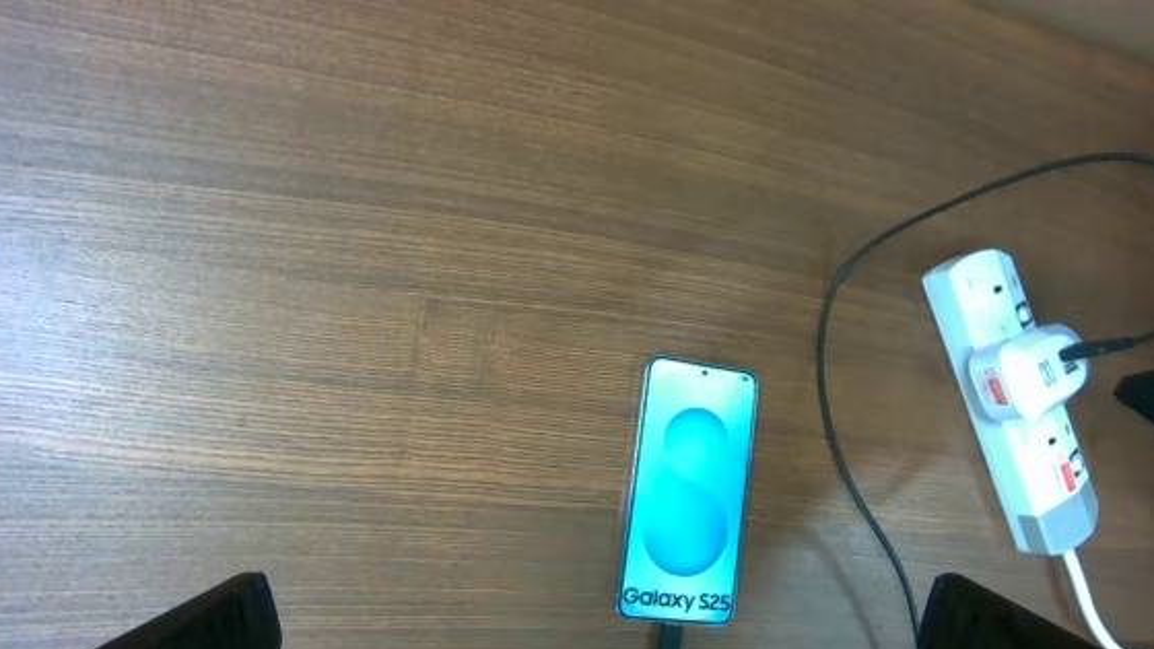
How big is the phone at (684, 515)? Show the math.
Physical size ≈ 14.6 cm
Endpoints: (673, 621), (702, 363)
Size in pixels = sqrt((702 - 673)^2 + (621 - 363)^2) = 260 px
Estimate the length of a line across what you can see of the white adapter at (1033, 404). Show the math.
Physical size ≈ 20.6 cm
Endpoints: (979, 252), (1082, 541)
Size in pixels = sqrt((1082 - 979)^2 + (541 - 252)^2) = 307 px
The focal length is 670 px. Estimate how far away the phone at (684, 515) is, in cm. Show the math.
Distance = focal length * physical size / size in pixels = 670 * 14.6 / 260 = 37.6 cm
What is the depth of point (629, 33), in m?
0.405
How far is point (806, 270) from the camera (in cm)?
42.8
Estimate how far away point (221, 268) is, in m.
0.326
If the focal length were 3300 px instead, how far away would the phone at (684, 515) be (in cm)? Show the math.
Distance = focal length * physical size / size in pixels = 3300 * 14.6 / 260 = 185.3 cm
